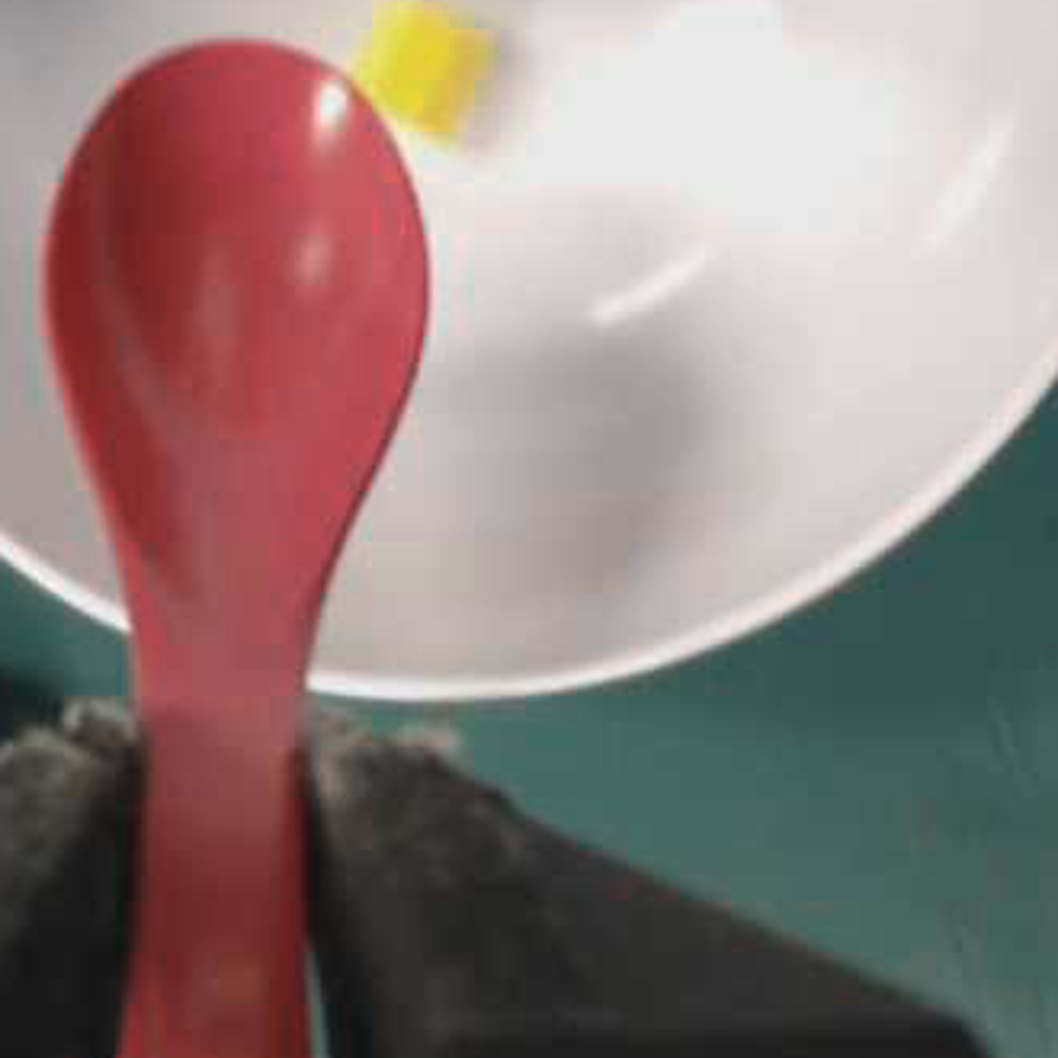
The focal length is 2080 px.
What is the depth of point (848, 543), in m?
0.207
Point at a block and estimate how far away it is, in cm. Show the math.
Location: (421, 65)
Edge pixels: (368, 35), (479, 91)
Span in the image = √((479 - 368)² + (91 - 35)²) = 124 px
Real span ≈ 1.6 cm
Depth = focal length · real span / span in the image = 2080 · 1.6 / 124 = 26.8 cm
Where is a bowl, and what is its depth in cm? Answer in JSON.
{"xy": [848, 421], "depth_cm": 23.2}
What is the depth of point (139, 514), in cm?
16.9
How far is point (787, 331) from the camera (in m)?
0.252
